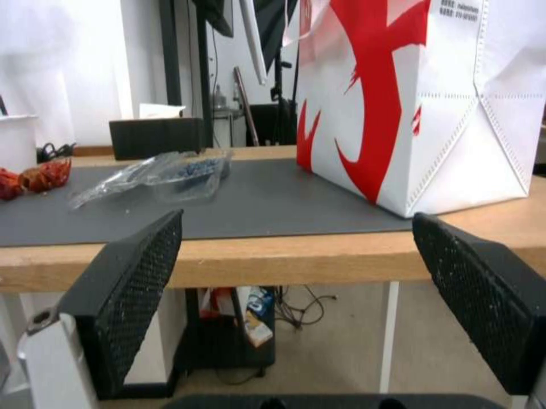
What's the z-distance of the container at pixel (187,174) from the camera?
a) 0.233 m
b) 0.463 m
b) 0.463 m
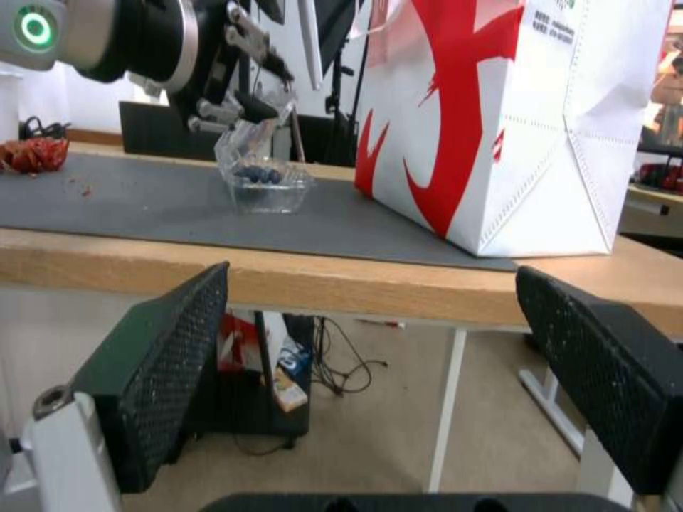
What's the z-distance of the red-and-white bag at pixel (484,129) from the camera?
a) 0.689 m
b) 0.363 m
b) 0.363 m
